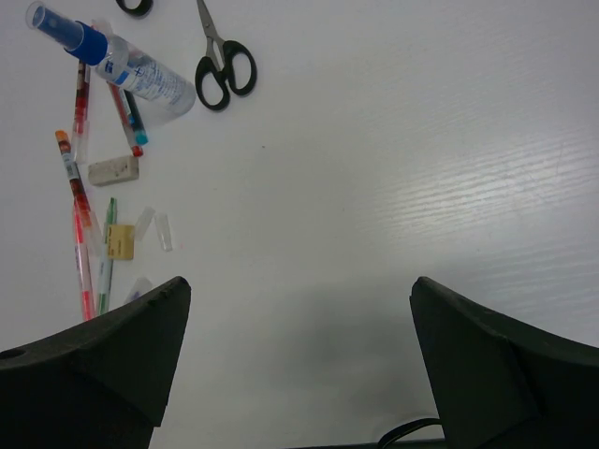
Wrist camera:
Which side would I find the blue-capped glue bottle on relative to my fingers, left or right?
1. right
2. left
2. left
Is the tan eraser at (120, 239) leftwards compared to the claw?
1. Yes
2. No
1. Yes
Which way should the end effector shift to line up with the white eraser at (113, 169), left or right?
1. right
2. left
2. left
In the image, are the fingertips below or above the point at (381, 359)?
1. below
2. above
2. above
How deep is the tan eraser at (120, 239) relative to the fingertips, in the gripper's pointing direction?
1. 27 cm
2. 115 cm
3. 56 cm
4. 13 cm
4. 13 cm
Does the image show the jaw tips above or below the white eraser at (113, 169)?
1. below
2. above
1. below
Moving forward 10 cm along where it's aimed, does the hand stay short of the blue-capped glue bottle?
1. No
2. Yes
2. Yes
